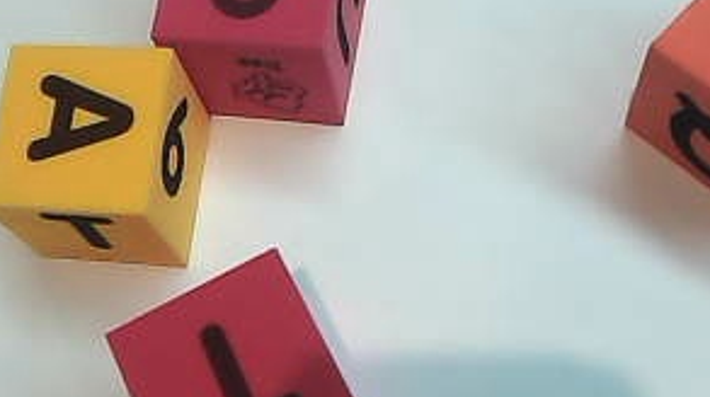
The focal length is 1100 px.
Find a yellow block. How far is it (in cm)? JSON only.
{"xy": [93, 175], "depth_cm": 30.2}
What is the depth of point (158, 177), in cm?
30.6
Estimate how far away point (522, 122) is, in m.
0.33
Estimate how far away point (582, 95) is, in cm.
32.9
